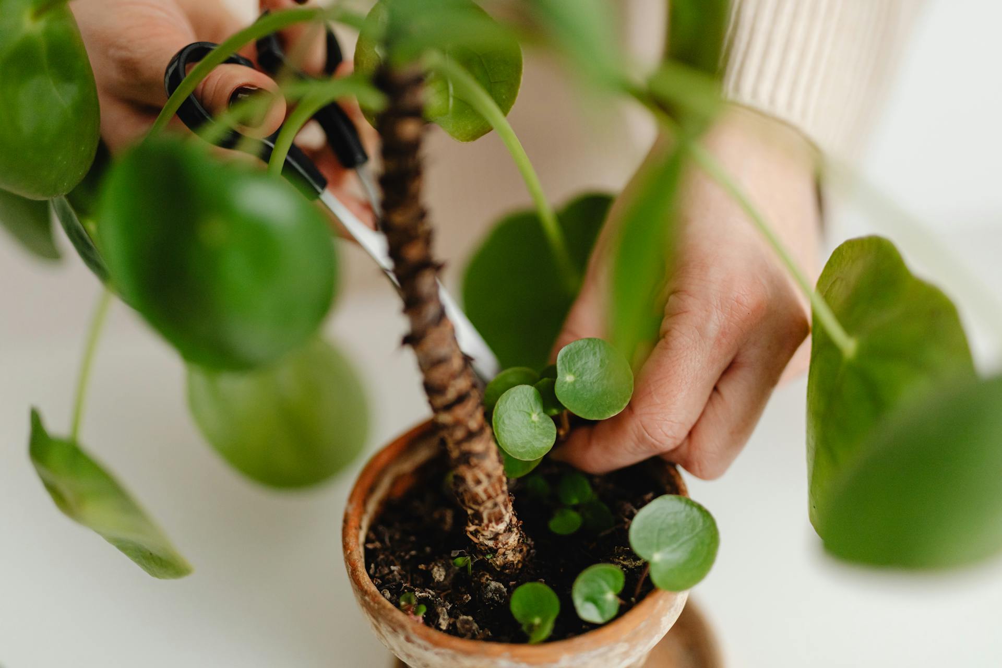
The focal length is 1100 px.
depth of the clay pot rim 30.5 cm
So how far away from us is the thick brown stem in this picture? 28.0 cm
